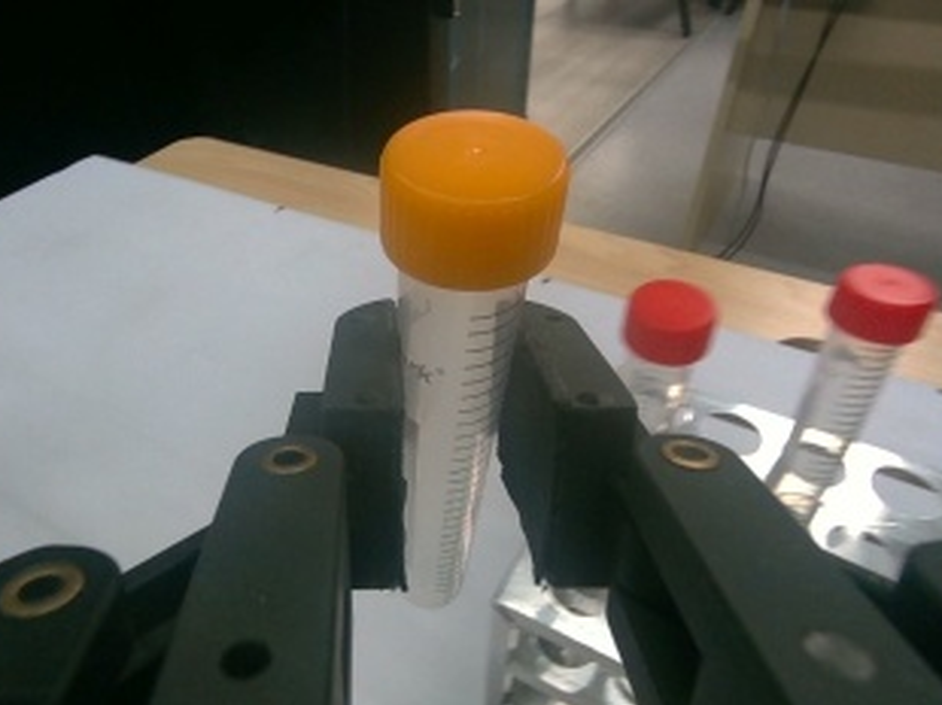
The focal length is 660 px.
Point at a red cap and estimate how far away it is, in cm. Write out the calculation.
Pixel: (670, 320)
Edge pixels: (630, 309), (708, 335)
Apparent size = √((708 - 630)² + (335 - 309)²) = 82 px
Real size ≈ 1.8 cm
Depth = focal length × real size / apparent size = 660 × 1.8 / 82 = 14.5 cm
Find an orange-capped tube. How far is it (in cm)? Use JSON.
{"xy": [472, 162], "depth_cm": 6.5}
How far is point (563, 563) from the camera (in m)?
0.08
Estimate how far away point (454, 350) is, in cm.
7.9
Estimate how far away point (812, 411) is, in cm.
18.2
